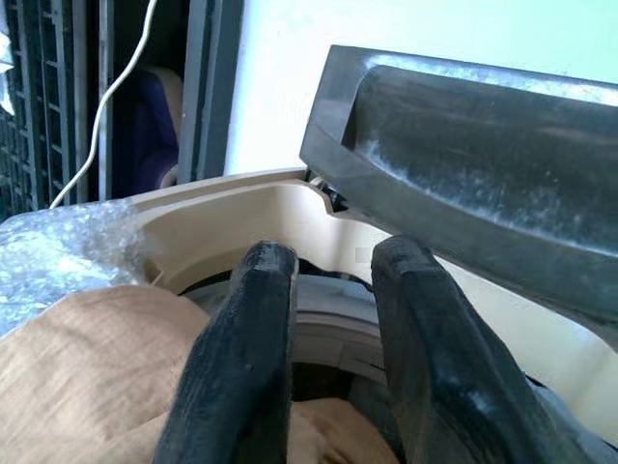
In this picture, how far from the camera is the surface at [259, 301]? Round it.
It's 0.07 m away.

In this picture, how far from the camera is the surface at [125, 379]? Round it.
It's 0.16 m away.

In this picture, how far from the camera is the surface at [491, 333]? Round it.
It's 0.06 m away.

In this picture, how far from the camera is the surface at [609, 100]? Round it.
It's 0.29 m away.

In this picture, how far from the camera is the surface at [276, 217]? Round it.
It's 0.45 m away.

